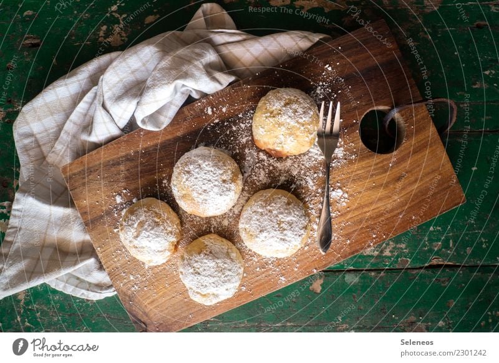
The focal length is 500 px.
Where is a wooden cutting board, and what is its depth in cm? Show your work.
Position in the image: (227, 127)
Opposite edges: (93, 242), (430, 118)
Apparent size = √((430 − 93)² + (242 − 118)²) = 359 px
Actual size ≈ 37.0 cm
Distance from the camera = focal length × actual size / apparent size = 500 × 37.0 / 359 = 51.5 cm
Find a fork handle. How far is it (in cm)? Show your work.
Position in the image: (325, 217)
Opposite edges: (324, 252), (327, 162)
Apparent size = √((327 − 324)² + (252 − 162)²) = 90 px
Actual size ≈ 9.1 cm
Distance from the camera = focal length × actual size / apparent size = 500 × 9.1 / 90 = 50.6 cm
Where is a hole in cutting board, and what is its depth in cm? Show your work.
Position in the image: (379, 132)
Opposite edges: (360, 120), (401, 143)
Apparent size = √((401 − 360)² + (143 − 120)²) = 47 px
Actual size ≈ 5.0 cm
Distance from the camera = focal length × actual size / apparent size = 500 × 5.0 / 47 = 53.2 cm
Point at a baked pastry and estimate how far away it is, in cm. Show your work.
Position in the image: (206, 182)
Opposite edges: (171, 175), (241, 189)
Apparent size = √((241 − 171)² + (189 − 175)²) = 71 px
Actual size ≈ 6.9 cm
Distance from the camera = focal length × actual size / apparent size = 500 × 6.9 / 71 = 48.6 cm
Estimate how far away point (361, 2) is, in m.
0.555
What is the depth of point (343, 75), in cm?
51.5
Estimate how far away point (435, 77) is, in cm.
56.0
